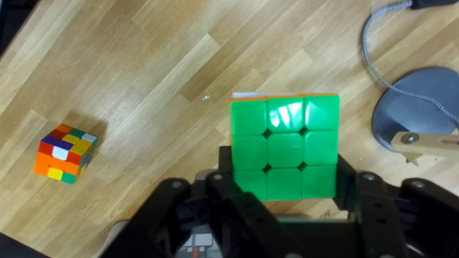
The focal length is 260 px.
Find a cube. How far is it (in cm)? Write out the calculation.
Location: (67, 145)
Edges: (56, 179), (73, 127)
Span in the image = √((73 − 56)² + (179 − 127)²) = 55 px
True span ≈ 7.7 cm
Distance from the camera = focal length × true span / span in the image = 260 × 7.7 / 55 = 36.4 cm
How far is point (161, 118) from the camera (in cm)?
39.7
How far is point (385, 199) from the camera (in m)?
0.100
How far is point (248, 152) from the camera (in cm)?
14.1
